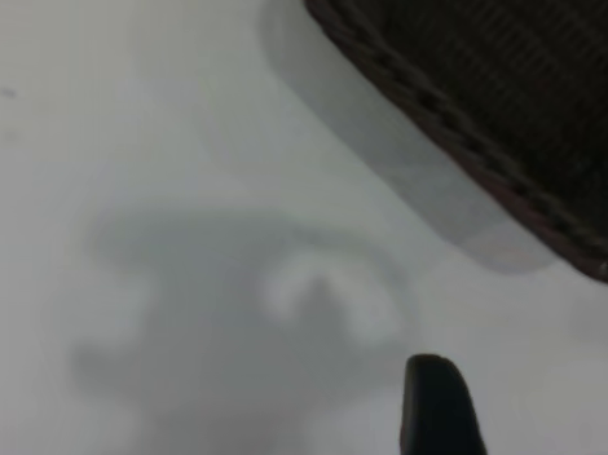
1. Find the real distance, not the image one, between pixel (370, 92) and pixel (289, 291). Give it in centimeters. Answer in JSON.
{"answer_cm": 11.0}
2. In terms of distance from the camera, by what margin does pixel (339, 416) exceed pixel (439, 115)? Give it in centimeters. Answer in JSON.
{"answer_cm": 8.7}
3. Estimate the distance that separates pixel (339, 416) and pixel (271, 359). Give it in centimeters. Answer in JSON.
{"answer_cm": 4.4}
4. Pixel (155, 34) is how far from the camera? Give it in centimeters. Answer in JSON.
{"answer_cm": 39.9}
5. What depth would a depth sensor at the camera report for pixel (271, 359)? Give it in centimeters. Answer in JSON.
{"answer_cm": 39.2}
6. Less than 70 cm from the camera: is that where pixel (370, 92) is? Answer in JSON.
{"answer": true}
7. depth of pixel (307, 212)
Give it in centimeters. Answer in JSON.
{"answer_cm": 39.9}
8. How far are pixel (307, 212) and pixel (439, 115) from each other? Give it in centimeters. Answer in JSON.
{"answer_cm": 11.1}
